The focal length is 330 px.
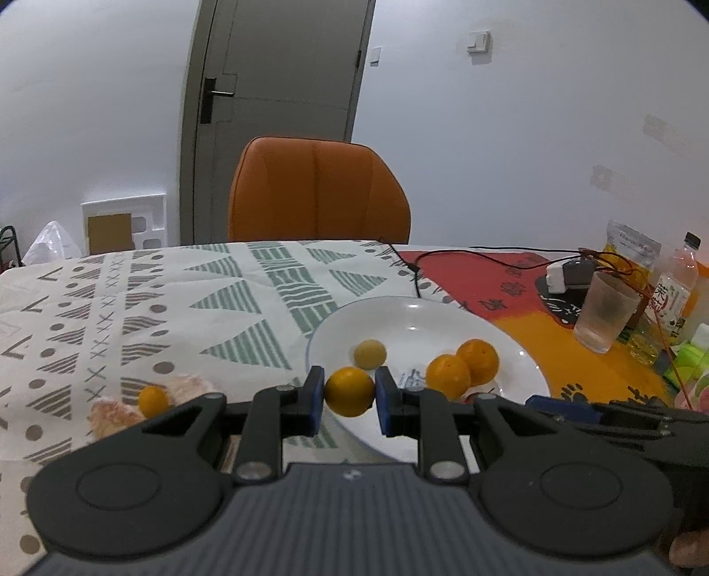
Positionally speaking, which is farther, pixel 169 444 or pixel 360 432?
pixel 360 432

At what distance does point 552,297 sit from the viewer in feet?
1.73

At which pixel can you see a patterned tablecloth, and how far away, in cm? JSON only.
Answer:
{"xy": [213, 288], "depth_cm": 35.8}

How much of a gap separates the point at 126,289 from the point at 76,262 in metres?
0.14

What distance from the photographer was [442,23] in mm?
924

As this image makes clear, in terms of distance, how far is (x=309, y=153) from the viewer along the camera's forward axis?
761 mm

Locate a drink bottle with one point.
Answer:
(678, 284)

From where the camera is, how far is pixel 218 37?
109.4cm

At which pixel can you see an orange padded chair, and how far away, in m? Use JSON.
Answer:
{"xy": [317, 191], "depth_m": 0.788}

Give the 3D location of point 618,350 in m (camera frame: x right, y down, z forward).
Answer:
(0.431, 0.088, 0.396)

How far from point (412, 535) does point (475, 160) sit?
1.12m

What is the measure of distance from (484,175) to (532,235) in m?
0.26

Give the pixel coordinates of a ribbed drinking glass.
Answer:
(605, 315)

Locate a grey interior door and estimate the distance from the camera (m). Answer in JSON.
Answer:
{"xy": [275, 120], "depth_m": 1.444}

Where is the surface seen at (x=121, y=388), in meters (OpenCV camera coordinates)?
(-0.180, 0.073, 0.204)

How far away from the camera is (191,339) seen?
27.6cm

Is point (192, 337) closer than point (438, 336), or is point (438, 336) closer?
point (192, 337)

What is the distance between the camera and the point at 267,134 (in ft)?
4.80

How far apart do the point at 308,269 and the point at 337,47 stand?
5.127 ft

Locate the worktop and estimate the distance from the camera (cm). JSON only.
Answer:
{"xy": [133, 301], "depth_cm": 30.6}

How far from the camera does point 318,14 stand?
1218 mm

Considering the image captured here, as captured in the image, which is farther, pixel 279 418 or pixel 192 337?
pixel 192 337

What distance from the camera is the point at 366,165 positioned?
32.08 inches
